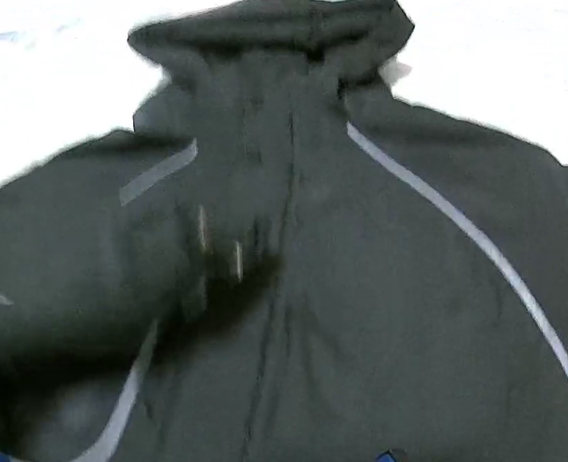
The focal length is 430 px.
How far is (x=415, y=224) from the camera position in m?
0.253

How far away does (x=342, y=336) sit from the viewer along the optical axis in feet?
0.673

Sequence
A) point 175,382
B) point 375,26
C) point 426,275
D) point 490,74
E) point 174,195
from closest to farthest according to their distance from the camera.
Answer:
point 175,382 < point 426,275 < point 174,195 < point 375,26 < point 490,74

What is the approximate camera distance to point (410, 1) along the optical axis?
0.630 metres

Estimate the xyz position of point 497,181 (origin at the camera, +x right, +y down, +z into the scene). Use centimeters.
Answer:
(14.9, -4.1, 27.2)

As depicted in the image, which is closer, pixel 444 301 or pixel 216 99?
pixel 444 301

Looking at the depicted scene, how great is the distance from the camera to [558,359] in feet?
0.587

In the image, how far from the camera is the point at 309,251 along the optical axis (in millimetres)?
250

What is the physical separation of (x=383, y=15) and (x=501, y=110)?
0.468ft

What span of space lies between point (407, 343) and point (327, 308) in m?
0.045

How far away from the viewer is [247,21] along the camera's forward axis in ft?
1.389

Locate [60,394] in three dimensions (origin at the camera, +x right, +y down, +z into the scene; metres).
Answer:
(-0.120, 0.086, 0.195)

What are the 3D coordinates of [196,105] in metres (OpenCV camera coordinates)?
(-0.073, -0.116, 0.372)

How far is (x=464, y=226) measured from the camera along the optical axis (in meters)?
0.248

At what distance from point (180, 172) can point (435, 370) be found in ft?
0.758

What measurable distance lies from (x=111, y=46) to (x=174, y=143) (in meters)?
0.486

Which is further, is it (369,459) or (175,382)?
(175,382)

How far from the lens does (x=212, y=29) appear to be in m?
0.423

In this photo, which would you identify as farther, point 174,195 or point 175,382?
point 174,195

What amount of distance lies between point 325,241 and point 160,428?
0.140 m

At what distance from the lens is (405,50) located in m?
0.505

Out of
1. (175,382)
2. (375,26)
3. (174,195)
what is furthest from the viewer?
(375,26)

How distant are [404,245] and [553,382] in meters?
0.113
